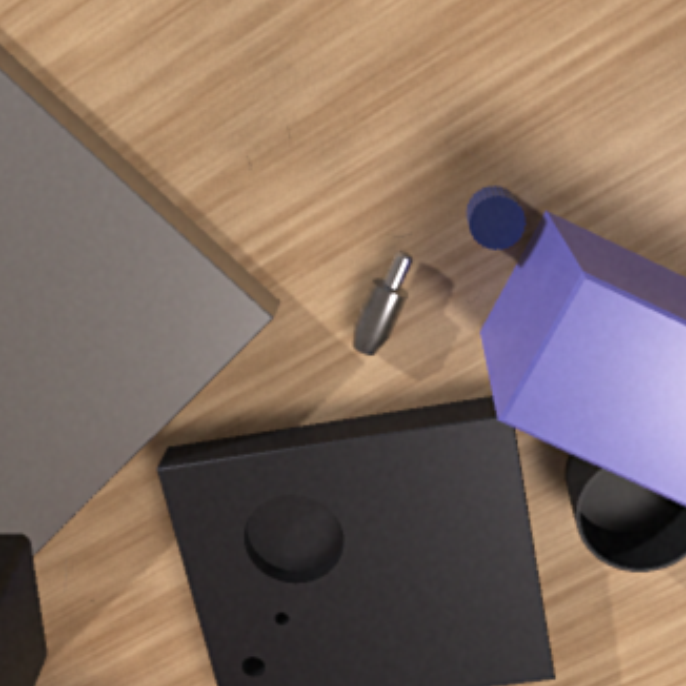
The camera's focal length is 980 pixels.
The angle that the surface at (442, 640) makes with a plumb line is 90°.
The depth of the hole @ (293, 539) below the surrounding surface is 0.006 metres.
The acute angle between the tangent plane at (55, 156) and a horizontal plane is 0°.
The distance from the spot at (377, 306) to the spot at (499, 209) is 0.044 metres.
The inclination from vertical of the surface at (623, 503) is 90°.
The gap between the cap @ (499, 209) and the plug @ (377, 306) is 0.018 metres.
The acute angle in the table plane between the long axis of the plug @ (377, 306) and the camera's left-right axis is 68°.
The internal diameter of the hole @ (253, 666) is 0.008 metres.
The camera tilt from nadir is 21°.
